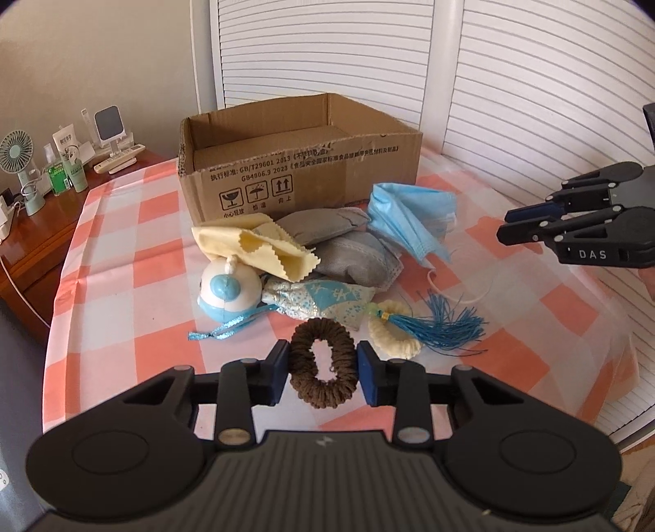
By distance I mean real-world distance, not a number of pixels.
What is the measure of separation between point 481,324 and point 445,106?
15.76 inches

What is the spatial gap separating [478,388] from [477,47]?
1.660 ft

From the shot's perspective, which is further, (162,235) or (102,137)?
(102,137)

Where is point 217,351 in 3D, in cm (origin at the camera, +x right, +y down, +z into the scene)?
(-7.7, 5.5, 20.6)

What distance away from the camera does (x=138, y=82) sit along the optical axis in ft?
2.199

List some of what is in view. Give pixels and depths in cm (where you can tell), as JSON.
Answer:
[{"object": "small fan", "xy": [16, 160]}, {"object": "blue tassel", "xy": [409, 332], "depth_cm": 19.5}, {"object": "blue face mask", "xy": [409, 216], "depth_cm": 23.5}, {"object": "blue patterned sachet", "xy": [327, 300], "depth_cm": 20.4}, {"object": "white-blue round toy", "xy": [229, 293], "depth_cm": 19.3}, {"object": "brown hair scrunchie", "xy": [323, 361]}]

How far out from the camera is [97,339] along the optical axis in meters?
0.203

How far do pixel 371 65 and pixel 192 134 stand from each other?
0.381 meters

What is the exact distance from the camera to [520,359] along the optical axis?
0.635 ft

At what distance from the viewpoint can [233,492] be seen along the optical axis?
42mm

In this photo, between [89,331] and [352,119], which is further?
[352,119]

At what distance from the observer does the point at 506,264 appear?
0.268 meters

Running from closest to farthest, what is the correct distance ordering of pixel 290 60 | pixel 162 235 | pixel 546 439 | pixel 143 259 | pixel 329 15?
pixel 546 439
pixel 143 259
pixel 162 235
pixel 329 15
pixel 290 60

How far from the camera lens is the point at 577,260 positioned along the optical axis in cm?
14.6

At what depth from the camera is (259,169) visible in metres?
0.253

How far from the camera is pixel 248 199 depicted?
26.9cm

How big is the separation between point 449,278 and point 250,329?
0.571 ft

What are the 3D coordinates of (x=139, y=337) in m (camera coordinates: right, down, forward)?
(-0.148, 0.050, 0.210)
